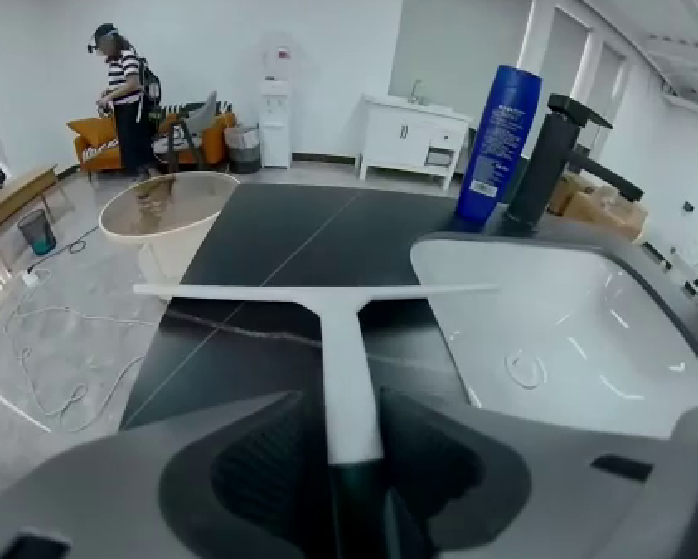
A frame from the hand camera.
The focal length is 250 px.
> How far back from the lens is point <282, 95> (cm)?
Depth: 190.6 centimeters.
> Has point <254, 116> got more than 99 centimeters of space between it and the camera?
yes
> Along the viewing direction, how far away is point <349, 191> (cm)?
Around 30.5 centimeters.
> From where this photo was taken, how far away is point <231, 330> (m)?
Maybe 0.136 meters.
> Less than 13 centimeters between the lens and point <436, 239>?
no
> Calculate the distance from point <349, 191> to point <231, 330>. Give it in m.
About 0.231 meters.
